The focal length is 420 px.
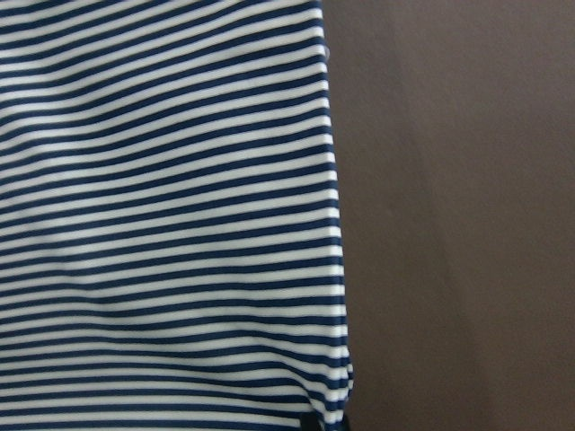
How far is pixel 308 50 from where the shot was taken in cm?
16.9

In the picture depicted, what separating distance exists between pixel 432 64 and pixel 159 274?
139mm

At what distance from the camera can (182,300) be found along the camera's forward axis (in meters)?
0.17

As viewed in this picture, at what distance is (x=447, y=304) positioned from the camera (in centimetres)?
16.9

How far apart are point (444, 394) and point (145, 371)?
0.13m

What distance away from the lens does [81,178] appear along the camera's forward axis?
182mm

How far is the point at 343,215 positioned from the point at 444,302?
0.05m

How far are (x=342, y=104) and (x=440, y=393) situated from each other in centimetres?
12.6

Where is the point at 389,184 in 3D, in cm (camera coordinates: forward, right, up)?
(16.8, 4.1, 1.2)

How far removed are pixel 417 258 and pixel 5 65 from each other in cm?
20.0

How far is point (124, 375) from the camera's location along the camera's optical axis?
0.583 feet

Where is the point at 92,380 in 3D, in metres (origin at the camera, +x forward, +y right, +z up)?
(0.180, -0.085, -0.072)

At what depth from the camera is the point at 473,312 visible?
0.553 feet

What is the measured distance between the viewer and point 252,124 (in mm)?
171

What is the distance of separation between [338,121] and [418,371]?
0.11m

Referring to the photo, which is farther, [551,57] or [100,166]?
[100,166]

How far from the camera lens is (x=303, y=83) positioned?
16.9cm

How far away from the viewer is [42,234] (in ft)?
0.59

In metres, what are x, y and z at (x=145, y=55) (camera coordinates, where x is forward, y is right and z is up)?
(0.179, -0.062, 0.069)
